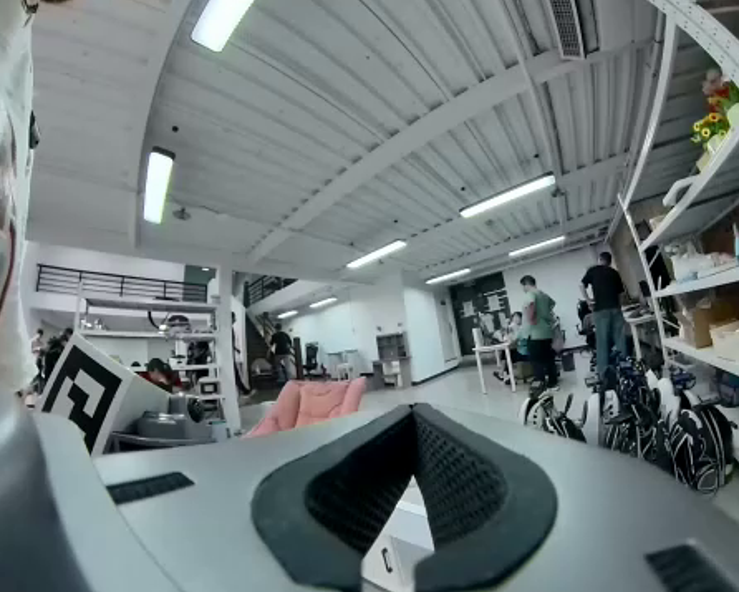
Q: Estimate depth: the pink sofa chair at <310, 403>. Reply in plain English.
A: The z-distance from the camera to the pink sofa chair at <310, 403> is 5.1 feet.
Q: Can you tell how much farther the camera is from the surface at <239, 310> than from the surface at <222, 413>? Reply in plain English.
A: The depth of the surface at <239, 310> exceeds that of the surface at <222, 413> by 8.6 feet.
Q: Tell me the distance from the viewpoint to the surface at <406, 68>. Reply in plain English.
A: As far as I can tell, the surface at <406, 68> is 4.6 feet from the camera.
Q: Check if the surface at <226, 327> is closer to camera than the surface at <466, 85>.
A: No
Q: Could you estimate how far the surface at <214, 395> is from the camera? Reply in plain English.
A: The picture puts the surface at <214, 395> at a depth of 10.3 feet.
